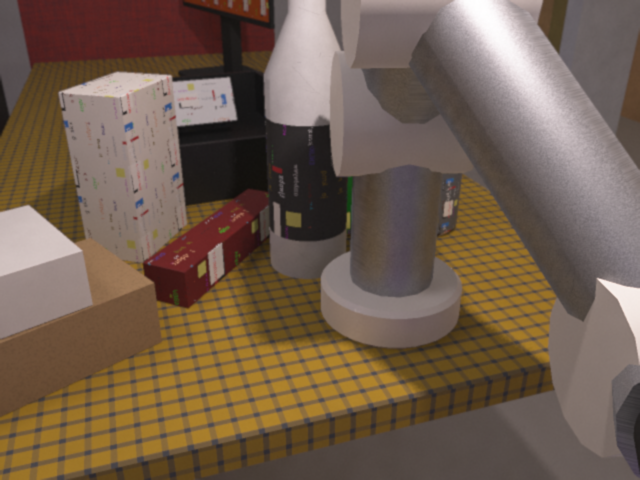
lens-to-box located at (126, 161) distance: 56.5 cm
larger camera distance the surface at (436, 254) or the monitor located at (232, 29): the monitor located at (232, 29)
distance camera to the surface at (256, 166): 75.8 cm
measured distance the monitor located at (232, 29) to the surface at (75, 130): 85.8 cm
more distant of the surface at (77, 379) / the surface at (471, 461): the surface at (471, 461)
3D distance between the surface at (77, 379) and the surface at (134, 417): 6.4 cm
